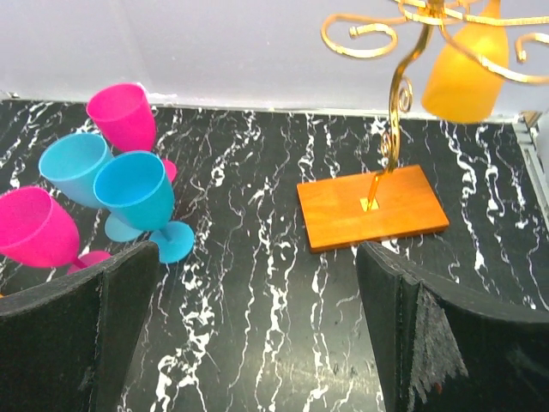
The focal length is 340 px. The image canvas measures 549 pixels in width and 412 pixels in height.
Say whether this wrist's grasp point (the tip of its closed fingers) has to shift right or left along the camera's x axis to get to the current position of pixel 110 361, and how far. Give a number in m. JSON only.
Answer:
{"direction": "left", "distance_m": 0.042}

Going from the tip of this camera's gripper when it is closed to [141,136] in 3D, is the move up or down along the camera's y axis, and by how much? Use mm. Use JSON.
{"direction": "up", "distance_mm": 126}

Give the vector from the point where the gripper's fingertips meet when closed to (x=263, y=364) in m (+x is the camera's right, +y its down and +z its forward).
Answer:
(-0.006, 0.181, 0.280)

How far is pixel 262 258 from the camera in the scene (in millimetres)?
512

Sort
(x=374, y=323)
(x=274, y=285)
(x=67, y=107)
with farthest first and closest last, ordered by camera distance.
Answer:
(x=67, y=107)
(x=274, y=285)
(x=374, y=323)

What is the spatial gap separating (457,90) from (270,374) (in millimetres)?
409

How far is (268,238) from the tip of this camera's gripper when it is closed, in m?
0.383

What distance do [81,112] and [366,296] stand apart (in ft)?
2.615

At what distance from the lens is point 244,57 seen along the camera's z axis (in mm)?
645

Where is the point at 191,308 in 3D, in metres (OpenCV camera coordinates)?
(-0.118, 0.140, 0.476)

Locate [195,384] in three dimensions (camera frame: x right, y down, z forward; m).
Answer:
(-0.100, 0.220, 0.421)

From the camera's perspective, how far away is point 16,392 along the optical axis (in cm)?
6.7

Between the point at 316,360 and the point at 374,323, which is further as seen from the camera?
the point at 316,360

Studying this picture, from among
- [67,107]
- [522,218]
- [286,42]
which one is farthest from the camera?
[67,107]

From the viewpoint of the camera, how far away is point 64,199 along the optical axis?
0.600m

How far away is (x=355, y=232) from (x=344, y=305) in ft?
0.358

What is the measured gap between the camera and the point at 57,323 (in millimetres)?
76

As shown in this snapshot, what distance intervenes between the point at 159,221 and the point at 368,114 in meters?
0.461

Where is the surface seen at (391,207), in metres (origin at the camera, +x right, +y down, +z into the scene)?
(0.181, -0.003, 0.525)

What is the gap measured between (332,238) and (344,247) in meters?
0.027

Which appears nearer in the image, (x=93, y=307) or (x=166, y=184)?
(x=93, y=307)

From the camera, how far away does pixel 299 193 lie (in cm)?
55.1

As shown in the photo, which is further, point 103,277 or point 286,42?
point 286,42

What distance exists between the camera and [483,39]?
1.165ft

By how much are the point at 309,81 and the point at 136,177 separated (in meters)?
0.397

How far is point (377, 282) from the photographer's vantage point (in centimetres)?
12.3

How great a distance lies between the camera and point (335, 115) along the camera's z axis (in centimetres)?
67.9
